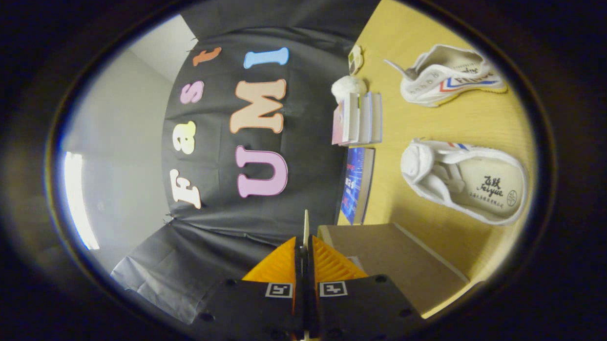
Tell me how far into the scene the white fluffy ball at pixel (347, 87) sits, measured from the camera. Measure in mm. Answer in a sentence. The distance from the camera to the white fluffy ball at pixel (347, 87) is 449 mm.
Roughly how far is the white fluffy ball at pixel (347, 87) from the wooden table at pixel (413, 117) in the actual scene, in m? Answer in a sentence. The direct distance between the white fluffy ball at pixel (347, 87) and the wooden table at pixel (413, 117) works out to 0.291 m.
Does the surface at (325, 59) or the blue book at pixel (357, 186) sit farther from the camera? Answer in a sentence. Of the two, the surface at (325, 59) and the blue book at pixel (357, 186), the farther is the surface at (325, 59).
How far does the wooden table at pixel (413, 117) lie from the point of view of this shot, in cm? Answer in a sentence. The range from the camera to the wooden table at pixel (413, 117) is 24.3 cm.
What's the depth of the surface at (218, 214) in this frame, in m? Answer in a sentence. The estimated depth of the surface at (218, 214) from the camera is 0.941 m.
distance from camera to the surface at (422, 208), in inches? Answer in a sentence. Seen from the camera, the surface at (422, 208) lies at a depth of 8.1 in.
